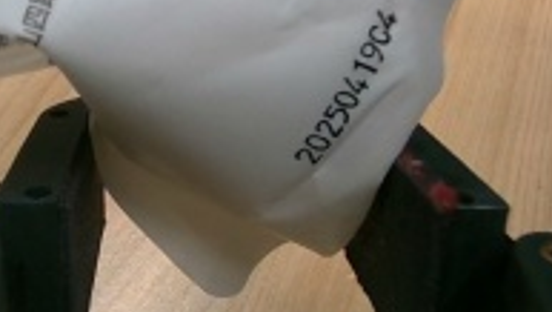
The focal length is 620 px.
Of the two, the surface at column 247, row 296 and the surface at column 387, row 201, the one nearest the camera is the surface at column 387, row 201.
The depth of the surface at column 290, row 158 is 66mm.
The estimated depth of the surface at column 296, row 87 from the camera is 61mm.
The distance between the camera and the surface at column 233, row 84 comes out to 58mm.
Of the surface at column 459, row 147 and the surface at column 530, row 58, nearest the camera position is the surface at column 459, row 147.
The Euclidean distance from the surface at column 296, row 87 to the surface at column 530, row 58 measures 216mm.
A straight line from the surface at column 290, row 158 to the surface at column 387, row 201 would be 20mm long.
